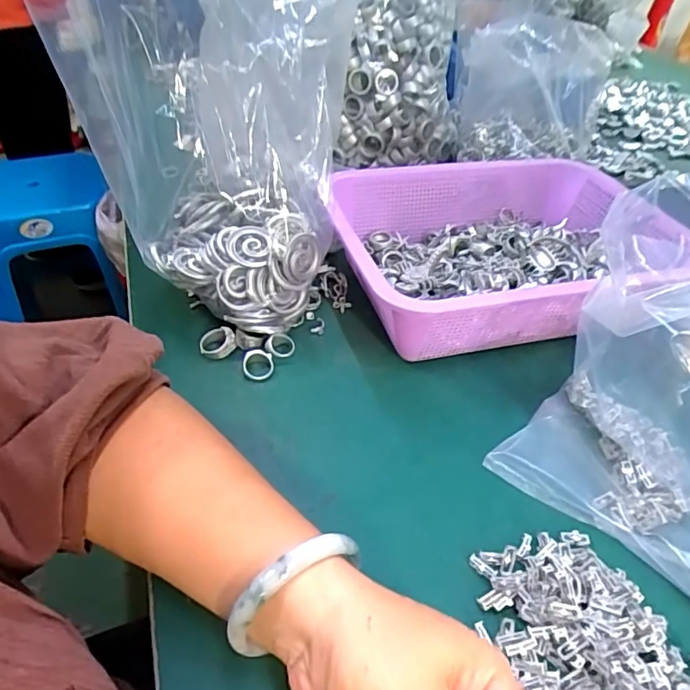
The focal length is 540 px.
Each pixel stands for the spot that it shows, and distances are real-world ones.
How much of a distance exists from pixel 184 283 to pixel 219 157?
12.4 cm

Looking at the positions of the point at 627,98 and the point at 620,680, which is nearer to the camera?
the point at 620,680

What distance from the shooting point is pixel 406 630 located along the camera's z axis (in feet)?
0.674

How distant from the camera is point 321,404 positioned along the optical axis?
39.7cm

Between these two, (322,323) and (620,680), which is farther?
(322,323)

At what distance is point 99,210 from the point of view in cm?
94.8

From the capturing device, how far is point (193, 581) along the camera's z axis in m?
0.253

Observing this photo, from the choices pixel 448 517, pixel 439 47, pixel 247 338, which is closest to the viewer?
pixel 448 517

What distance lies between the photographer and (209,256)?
42.4cm

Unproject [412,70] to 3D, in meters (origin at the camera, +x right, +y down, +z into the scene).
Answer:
(0.073, -0.298, 0.581)

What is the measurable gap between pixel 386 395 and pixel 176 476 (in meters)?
0.186

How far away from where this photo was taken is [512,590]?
29.0cm

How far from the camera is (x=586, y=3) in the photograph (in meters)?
1.268

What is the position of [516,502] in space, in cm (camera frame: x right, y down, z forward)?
(10.9, 10.0, 34.1)

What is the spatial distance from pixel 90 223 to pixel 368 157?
0.712m

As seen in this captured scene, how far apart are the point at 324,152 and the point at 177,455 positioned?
0.267 metres

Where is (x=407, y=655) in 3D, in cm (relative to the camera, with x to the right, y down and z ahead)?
(2.3, 11.3, 19.6)

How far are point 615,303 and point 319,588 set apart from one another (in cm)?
22.1

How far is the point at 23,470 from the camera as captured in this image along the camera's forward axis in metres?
0.244

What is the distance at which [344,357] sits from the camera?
0.440m

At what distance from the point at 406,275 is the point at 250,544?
288mm

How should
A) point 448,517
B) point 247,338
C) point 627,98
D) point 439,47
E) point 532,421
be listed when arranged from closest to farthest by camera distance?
1. point 448,517
2. point 532,421
3. point 247,338
4. point 439,47
5. point 627,98
